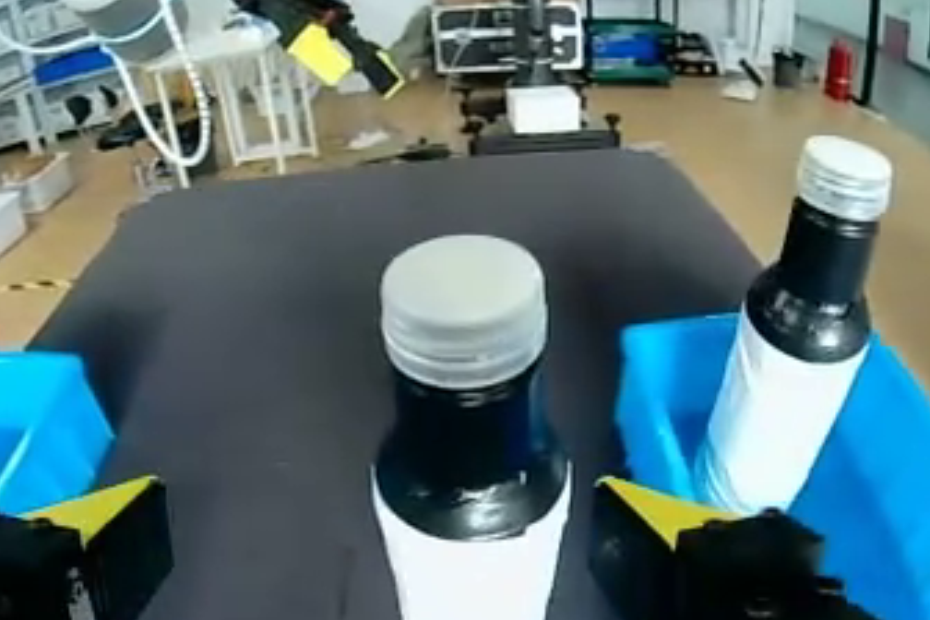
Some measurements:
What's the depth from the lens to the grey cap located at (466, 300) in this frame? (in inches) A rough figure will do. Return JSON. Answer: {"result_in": 5}
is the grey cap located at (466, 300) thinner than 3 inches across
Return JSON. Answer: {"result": true}
